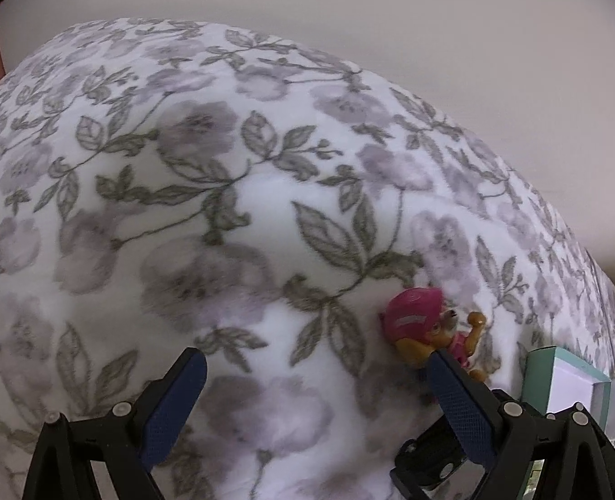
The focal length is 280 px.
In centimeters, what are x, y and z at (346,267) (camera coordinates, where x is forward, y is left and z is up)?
(16.5, -2.3, -1.1)

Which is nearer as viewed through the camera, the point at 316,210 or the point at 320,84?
the point at 316,210

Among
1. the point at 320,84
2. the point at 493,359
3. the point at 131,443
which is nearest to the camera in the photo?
the point at 131,443

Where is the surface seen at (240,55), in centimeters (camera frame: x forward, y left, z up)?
(23.7, 7.2, 20.8)

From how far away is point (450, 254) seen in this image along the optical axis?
0.627 feet

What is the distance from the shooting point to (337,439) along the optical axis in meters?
0.124

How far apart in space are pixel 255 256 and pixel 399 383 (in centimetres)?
11.2

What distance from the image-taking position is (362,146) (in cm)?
21.2

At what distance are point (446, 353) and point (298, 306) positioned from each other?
0.081 metres

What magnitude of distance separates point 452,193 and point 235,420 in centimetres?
23.6

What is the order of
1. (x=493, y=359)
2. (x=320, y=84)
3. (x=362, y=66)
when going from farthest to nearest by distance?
(x=362, y=66) > (x=320, y=84) > (x=493, y=359)

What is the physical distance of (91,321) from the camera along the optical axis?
116 millimetres

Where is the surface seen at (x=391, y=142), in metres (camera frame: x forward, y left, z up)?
(0.224, -0.072, 0.095)

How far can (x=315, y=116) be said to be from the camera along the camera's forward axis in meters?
0.215

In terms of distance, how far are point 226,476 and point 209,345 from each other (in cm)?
7.2

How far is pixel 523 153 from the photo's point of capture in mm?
272

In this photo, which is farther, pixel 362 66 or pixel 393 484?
pixel 362 66

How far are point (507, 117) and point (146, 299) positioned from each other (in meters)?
0.402

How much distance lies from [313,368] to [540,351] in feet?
0.644

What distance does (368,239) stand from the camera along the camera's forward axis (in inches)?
6.98

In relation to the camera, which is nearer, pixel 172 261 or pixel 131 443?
pixel 131 443

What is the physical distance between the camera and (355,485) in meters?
0.113

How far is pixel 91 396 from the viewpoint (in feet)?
0.326
